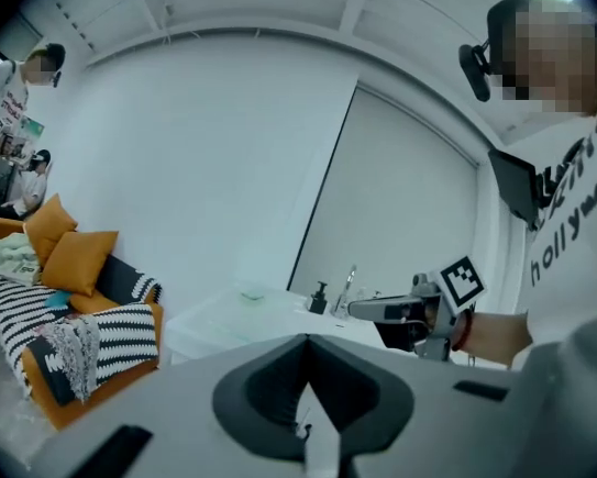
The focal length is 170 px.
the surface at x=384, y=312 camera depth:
0.195 metres
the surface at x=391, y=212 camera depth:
1.047 metres
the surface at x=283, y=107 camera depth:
0.858 metres
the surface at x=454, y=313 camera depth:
0.137 metres
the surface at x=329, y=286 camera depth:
0.963 metres
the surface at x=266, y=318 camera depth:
0.506 metres
